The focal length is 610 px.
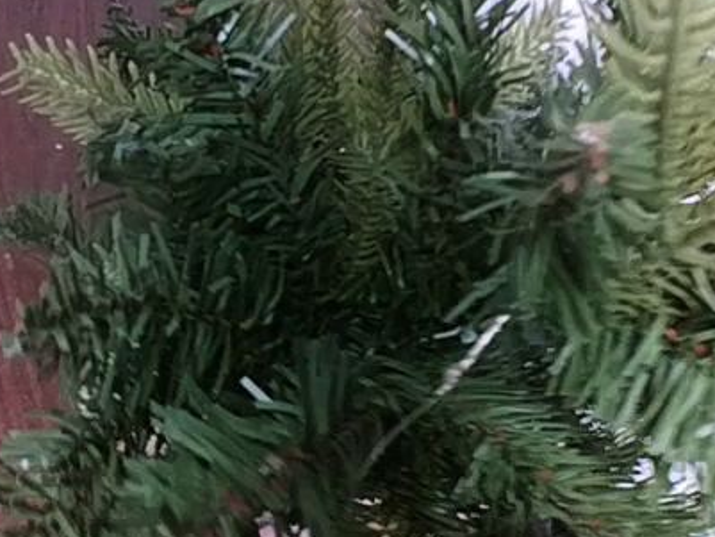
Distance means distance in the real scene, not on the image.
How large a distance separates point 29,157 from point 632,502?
339mm

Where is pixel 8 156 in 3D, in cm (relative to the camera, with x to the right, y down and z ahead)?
(-20.1, -6.1, 30.4)

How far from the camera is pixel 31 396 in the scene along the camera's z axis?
0.939 feet

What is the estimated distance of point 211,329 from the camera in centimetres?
12.2

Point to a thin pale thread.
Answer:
[473, 354]

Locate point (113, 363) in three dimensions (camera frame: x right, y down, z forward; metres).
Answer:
(-0.042, 0.017, 0.099)

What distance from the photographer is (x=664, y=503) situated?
3.83 inches

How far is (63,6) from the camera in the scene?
0.342 m

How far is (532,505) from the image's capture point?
0.117 m

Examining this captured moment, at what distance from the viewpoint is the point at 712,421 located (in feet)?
0.288

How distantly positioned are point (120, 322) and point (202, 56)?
5.6 centimetres

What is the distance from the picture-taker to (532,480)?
11.7cm

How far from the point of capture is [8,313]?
0.944 feet
